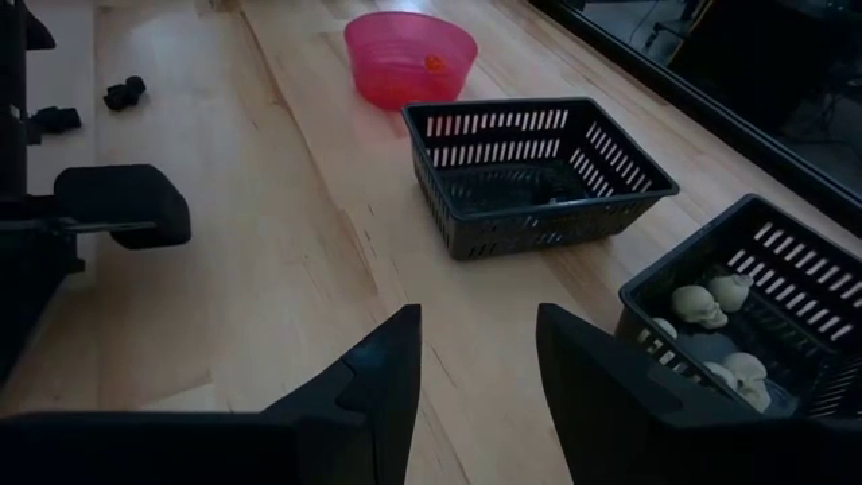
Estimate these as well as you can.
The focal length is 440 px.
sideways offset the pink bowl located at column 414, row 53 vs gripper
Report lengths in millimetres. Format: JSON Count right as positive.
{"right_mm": -33}
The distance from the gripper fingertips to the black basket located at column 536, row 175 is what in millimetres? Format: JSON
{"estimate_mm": 255}
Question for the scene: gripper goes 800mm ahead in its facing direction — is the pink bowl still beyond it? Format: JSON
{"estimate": false}
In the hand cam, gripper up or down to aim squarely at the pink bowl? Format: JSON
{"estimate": "up"}
